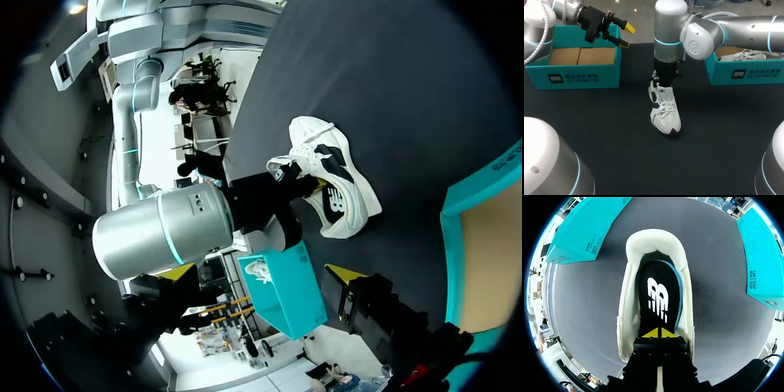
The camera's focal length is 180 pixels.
[request] In terms of depth, which comes first from the camera: the shoe @ x=345, y=177 or the spot at pixel x=309, y=97?
[reply] shoe @ x=345, y=177
[request] Depth reading at the spot at pixel x=270, y=236? Measure in inches.
[reply] 9.9
[request] Would you say the spot at pixel x=223, y=222 sits under 4 inches away from the camera?
[reply] No
[request] distance camera the spot at pixel x=164, y=139
Measure in inches.
[reply] 136.5
[request] From the camera's point of view, how much farther is the spot at pixel x=326, y=63 than the spot at pixel x=399, y=226? Measure in inches.
[reply] 2.3
[request] How far is the spot at pixel x=323, y=177 from me, looking through this camera? Measure in inches.
[reply] 11.2
